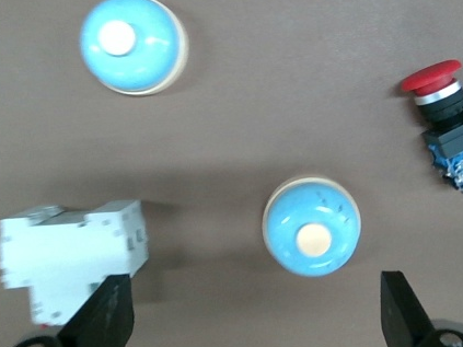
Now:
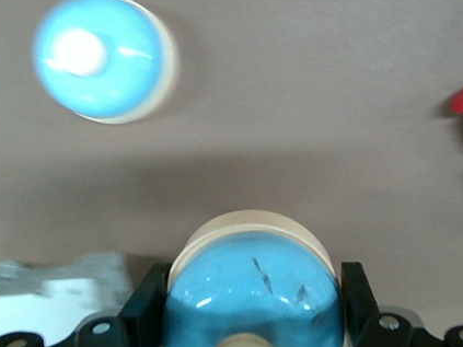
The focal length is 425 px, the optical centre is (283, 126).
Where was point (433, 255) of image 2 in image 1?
[388, 206]
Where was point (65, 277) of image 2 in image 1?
[97, 212]
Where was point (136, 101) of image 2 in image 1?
[157, 77]
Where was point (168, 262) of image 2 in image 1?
[177, 208]
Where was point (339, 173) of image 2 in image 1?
[314, 139]
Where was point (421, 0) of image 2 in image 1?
[380, 4]
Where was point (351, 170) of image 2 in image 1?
[324, 136]
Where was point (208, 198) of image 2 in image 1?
[210, 157]
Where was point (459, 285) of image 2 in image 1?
[408, 230]
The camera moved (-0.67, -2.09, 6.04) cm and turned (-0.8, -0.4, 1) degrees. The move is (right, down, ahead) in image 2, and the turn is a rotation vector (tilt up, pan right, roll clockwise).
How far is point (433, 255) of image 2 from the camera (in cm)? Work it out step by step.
Match in image 1: (388, 206)
Lens distortion: small
Without the rotation = (388, 206) rotated by (0.8, 0.4, -1) degrees = (392, 198)
Disparity in y = 198 − 255 = -57 px
Pixels from centre = 198 − 126 = 72 px
Depth = (focal length × move down − pixels from centre × move ahead) ÷ disparity = (425 × (-2.09) − 72 × 6.04) ÷ (-57) = (-888.25 − 434.88) ÷ (-57) = -1323.13 ÷ (-57) = 23.2 cm
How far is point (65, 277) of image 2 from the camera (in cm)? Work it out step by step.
Match in image 1: (97, 212)
Lens distortion: small
Without the rotation = (97, 212) rotated by (0.8, 0.4, -1) degrees = (102, 209)
Disparity in y = 209 − 277 = -68 px
Pixels from centre = 209 − 126 = 83 px
Depth = (focal length × move down − pixels from centre × move ahead) ÷ disparity = (425 × (-2.09) − 83 × 6.04) ÷ (-68) = (-888.25 − 501.32) ÷ (-68) = -1389.57 ÷ (-68) = 20.4 cm
